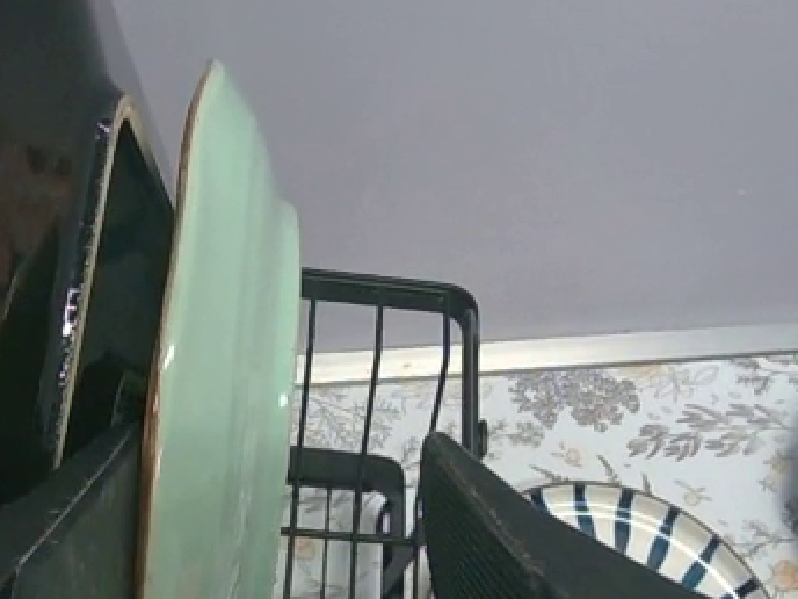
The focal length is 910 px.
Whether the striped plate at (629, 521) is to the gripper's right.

Yep.

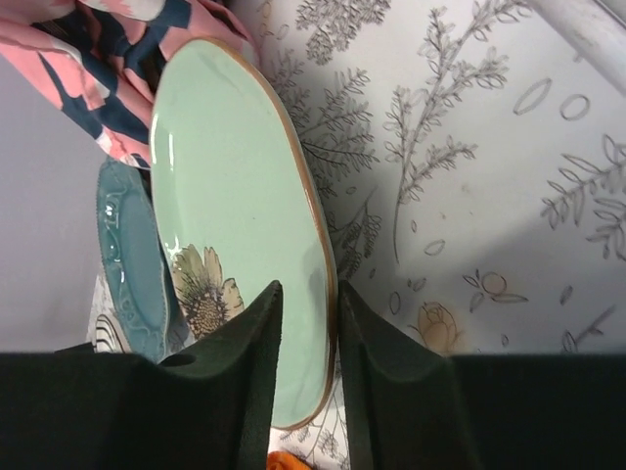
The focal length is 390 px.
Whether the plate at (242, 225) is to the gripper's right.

Nope.

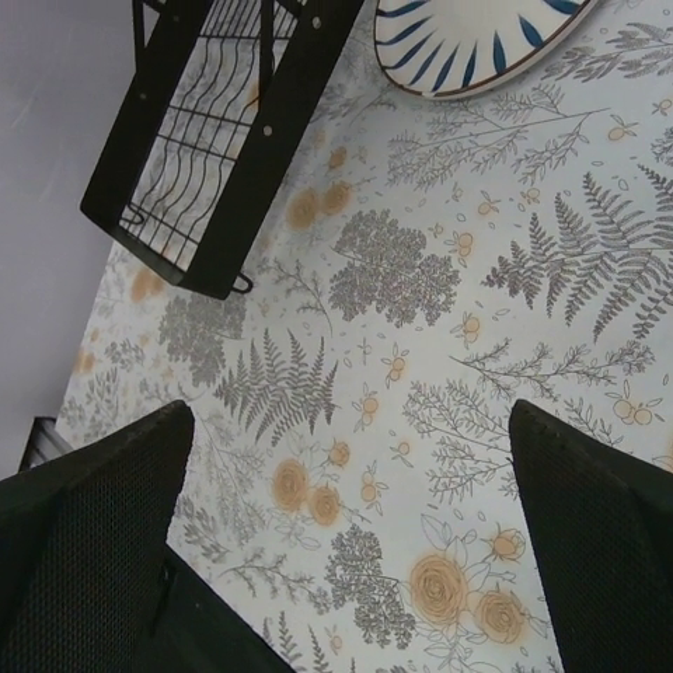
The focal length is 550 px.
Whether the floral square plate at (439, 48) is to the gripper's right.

Yep.

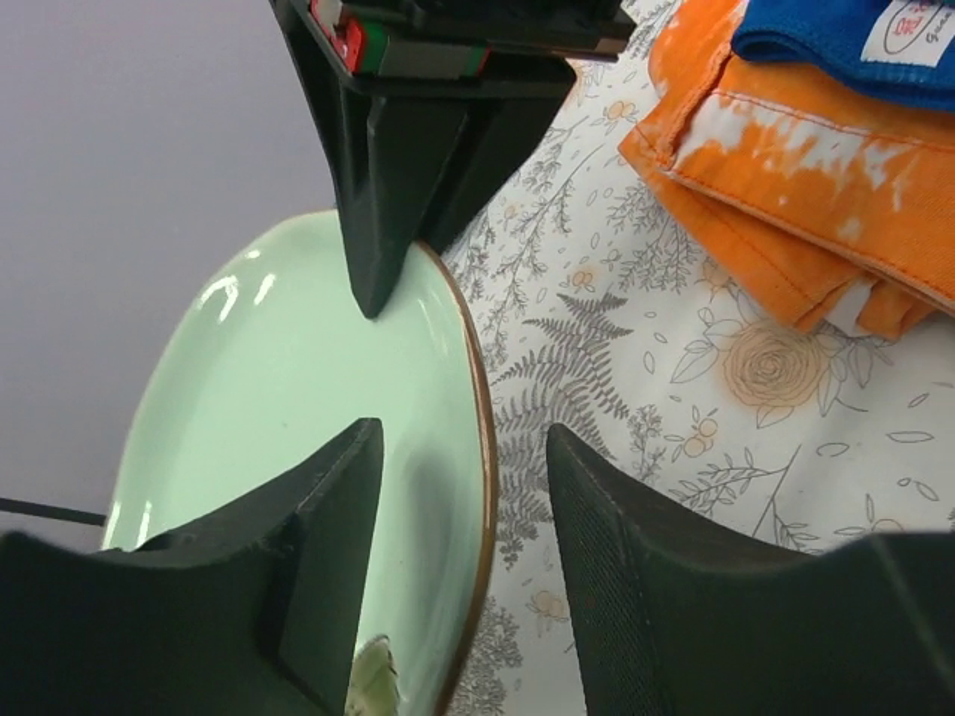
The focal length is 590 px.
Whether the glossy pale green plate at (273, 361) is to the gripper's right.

Nope.

